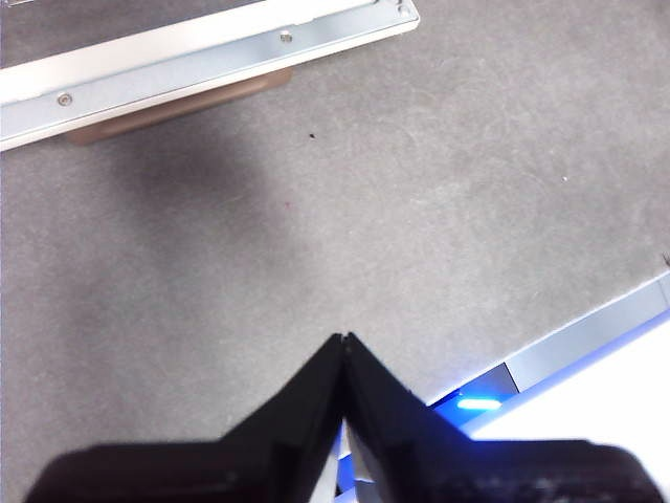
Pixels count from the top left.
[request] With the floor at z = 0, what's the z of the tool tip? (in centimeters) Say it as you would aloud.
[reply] Sixteen centimetres.
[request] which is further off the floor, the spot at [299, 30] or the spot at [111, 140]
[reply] The spot at [299, 30].
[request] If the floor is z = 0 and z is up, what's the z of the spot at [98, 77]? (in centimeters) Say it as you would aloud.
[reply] Five centimetres.
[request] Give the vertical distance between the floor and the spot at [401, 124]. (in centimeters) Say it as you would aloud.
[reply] Zero centimetres.
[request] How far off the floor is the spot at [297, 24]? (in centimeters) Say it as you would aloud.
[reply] Five centimetres.
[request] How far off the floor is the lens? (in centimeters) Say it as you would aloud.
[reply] Twenty-nine centimetres.
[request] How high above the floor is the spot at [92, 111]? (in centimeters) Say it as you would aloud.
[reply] Five centimetres.
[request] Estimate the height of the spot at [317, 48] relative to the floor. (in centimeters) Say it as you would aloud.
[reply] Five centimetres.
